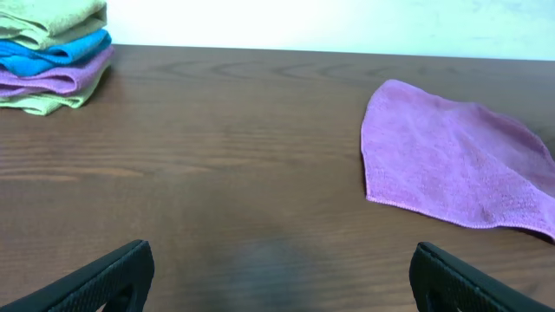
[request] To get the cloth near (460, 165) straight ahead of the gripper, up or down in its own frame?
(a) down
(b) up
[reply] (a) down
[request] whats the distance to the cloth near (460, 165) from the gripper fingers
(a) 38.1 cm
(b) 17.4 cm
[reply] (a) 38.1 cm
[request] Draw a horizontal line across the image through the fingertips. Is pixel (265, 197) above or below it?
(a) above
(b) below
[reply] (a) above
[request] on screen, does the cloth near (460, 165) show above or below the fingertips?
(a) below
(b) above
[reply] (b) above
